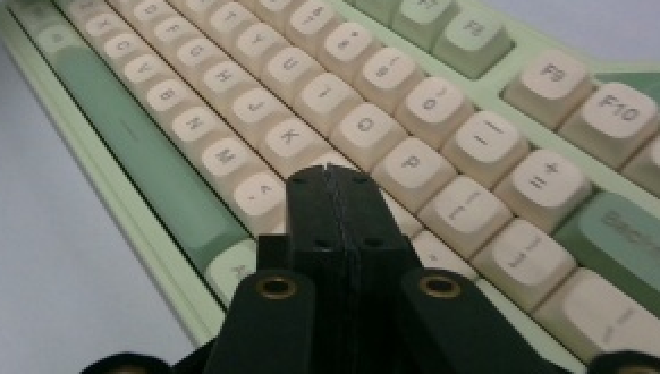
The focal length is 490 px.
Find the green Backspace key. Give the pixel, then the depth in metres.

(654, 268), 0.117 meters

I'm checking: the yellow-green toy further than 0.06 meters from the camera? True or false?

I don't see the yellow-green toy anywhere in the frame.

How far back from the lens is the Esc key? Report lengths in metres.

This photo doesn't show any Esc key.

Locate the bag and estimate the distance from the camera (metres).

I can't see the bag here.

